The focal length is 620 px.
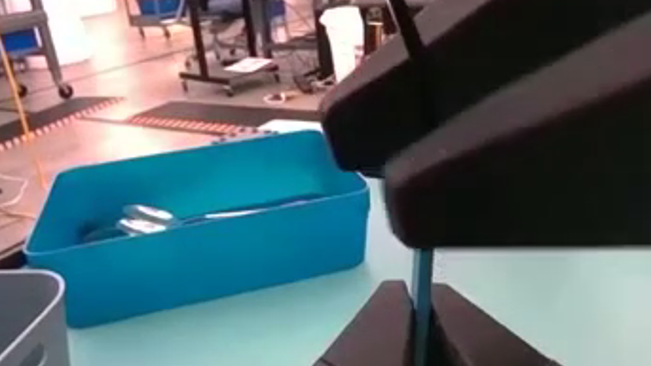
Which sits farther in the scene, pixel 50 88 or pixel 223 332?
pixel 50 88

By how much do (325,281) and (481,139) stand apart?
0.420m

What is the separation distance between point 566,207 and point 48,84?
5484mm

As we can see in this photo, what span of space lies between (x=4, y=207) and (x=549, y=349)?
312.6 centimetres

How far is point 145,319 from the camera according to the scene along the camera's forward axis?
1.501ft

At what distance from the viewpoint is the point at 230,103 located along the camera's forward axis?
14.186ft

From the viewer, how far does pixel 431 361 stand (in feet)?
0.287

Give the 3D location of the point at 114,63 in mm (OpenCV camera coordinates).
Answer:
(-1862, -1059, 5603)

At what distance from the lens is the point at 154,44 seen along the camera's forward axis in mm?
5960

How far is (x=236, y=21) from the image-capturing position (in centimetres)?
510.4

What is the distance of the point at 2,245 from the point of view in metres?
2.666

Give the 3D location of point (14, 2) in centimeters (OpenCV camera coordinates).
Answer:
(-231.6, -134.4, 474.3)

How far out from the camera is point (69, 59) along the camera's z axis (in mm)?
5306

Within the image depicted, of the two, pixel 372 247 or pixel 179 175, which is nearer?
pixel 372 247

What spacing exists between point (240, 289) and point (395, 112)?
401 mm

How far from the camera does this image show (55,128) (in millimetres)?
4163

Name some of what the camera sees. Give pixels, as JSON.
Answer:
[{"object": "light-blue spoon handle", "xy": [420, 351]}]

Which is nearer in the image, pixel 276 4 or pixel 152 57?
pixel 276 4
